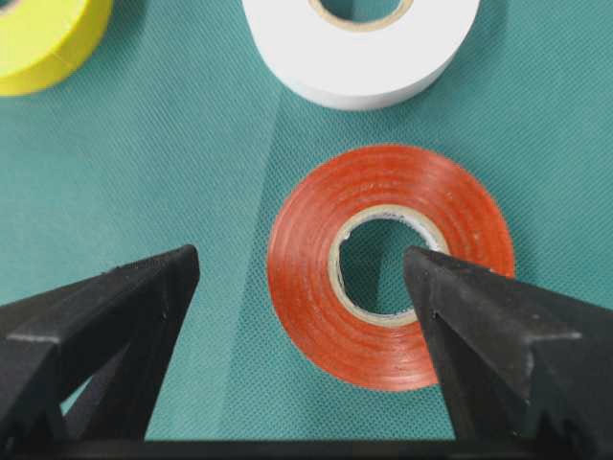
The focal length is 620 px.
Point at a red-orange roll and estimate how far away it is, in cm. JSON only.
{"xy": [384, 182], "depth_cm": 19.0}
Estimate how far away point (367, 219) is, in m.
0.20
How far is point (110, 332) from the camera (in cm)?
10.4
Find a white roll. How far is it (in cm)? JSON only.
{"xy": [364, 57], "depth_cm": 19.1}
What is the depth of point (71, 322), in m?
0.10
